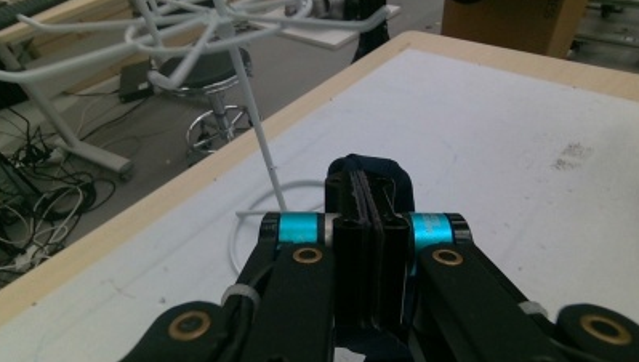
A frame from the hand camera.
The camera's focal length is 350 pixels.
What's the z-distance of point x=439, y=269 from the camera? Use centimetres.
~6.7 centimeters
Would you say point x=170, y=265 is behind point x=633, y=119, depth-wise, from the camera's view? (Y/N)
N
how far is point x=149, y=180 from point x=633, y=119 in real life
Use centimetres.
~148.8 centimeters
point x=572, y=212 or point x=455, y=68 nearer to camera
point x=572, y=212
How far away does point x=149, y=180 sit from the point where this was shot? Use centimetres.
~143.5 centimeters
